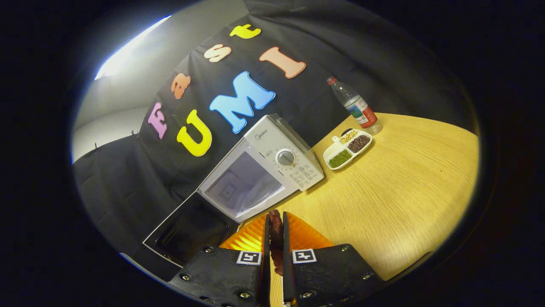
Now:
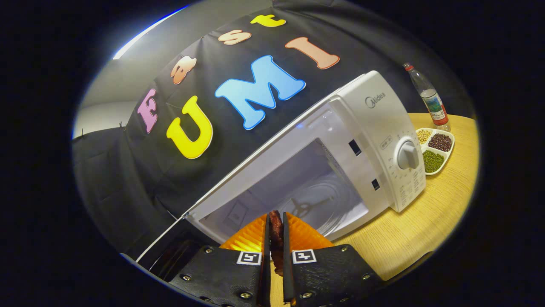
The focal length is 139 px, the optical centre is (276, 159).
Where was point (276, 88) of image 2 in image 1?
[252, 100]
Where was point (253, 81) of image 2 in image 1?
[235, 96]
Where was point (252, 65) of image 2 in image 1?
[234, 82]
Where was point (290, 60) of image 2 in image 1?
[263, 73]
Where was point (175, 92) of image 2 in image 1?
[178, 105]
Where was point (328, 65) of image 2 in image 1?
[294, 73]
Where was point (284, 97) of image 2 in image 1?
[259, 107]
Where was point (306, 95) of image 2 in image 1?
[276, 103]
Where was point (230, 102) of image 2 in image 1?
[221, 113]
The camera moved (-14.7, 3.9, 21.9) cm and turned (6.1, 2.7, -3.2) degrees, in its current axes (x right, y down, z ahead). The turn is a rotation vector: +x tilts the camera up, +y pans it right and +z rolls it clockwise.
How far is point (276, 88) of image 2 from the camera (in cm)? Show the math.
Same point in image 1: (252, 100)
Lens distortion: too large to triangulate
Depth: about 52.0 cm
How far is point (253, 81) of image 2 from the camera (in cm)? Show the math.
Same point in image 1: (235, 96)
Lens distortion: too large to triangulate
Depth: about 52.2 cm
